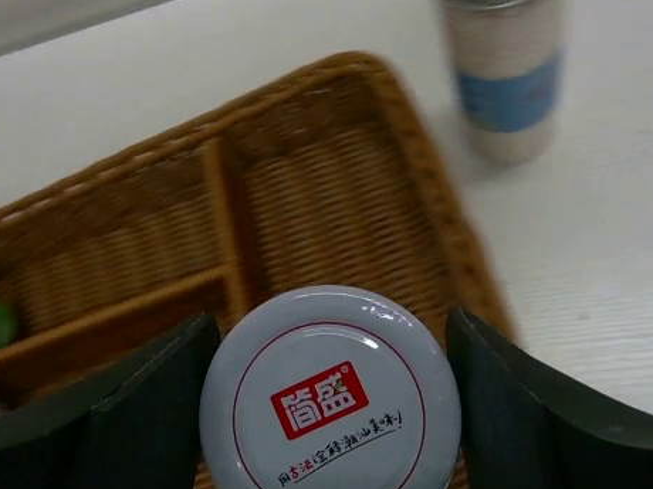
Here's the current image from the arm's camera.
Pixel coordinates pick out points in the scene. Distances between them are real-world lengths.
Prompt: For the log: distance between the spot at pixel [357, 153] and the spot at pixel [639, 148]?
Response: ~6.7 in

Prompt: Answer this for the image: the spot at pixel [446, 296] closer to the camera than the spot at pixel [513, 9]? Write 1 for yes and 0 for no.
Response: 0

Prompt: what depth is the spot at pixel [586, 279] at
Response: ~11.9 in

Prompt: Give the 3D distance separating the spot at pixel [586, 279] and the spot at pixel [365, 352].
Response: ~8.8 in

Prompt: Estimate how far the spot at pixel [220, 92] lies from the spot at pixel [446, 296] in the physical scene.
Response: ~9.7 in

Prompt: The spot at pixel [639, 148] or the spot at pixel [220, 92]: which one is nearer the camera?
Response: the spot at pixel [639, 148]

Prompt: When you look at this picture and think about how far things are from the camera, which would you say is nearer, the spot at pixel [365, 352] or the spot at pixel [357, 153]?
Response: the spot at pixel [365, 352]

